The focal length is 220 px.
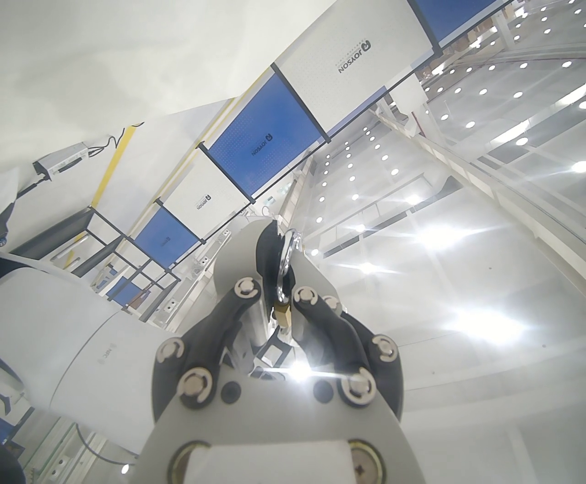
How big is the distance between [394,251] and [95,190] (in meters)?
6.44

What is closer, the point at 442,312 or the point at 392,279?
the point at 442,312

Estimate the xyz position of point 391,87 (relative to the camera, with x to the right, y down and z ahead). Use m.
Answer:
(1.222, -1.756, 2.418)

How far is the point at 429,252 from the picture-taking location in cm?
551.0

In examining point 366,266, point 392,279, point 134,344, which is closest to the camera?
point 134,344

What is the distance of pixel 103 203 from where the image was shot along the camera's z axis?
2.24m

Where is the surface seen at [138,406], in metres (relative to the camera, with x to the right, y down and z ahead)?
(-0.263, 0.298, 0.373)

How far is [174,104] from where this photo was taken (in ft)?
1.09

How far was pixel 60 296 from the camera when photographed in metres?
0.39

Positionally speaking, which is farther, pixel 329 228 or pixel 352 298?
pixel 329 228

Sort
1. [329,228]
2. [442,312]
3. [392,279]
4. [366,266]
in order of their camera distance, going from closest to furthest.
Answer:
[442,312] < [392,279] < [366,266] < [329,228]

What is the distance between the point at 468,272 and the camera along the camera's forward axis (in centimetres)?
478.7

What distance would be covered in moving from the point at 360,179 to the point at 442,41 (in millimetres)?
6312

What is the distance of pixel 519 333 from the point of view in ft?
12.00

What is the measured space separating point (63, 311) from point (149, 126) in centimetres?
181.7

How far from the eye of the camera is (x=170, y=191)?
3879 millimetres

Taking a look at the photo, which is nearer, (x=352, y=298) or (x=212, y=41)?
(x=212, y=41)

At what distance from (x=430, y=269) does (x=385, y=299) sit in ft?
4.33

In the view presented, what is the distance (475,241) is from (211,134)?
19.969 ft

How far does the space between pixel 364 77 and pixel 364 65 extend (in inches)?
4.55

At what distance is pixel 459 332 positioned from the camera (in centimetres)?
429.6

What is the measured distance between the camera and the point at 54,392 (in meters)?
0.32

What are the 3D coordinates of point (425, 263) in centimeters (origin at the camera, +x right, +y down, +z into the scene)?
(358.1, 55.2, 546.7)
